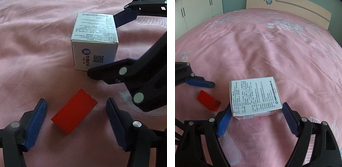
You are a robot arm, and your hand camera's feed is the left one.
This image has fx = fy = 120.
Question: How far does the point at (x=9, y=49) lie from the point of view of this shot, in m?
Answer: 0.156 m

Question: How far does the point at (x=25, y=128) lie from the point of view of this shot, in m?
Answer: 0.073 m

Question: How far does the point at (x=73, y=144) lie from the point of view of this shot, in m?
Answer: 0.102 m

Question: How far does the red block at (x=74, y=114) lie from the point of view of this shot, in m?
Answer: 0.098 m

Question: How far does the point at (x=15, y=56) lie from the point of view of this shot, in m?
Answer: 0.150 m

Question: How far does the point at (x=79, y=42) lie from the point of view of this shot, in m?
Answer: 0.101 m

